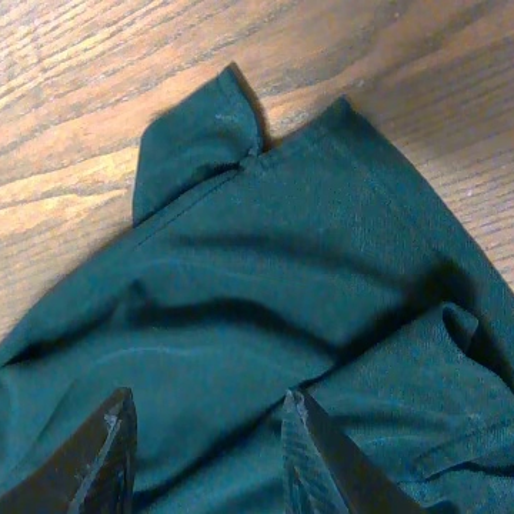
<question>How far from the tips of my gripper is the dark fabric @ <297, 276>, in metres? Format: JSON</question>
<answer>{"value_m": 0.13}</answer>
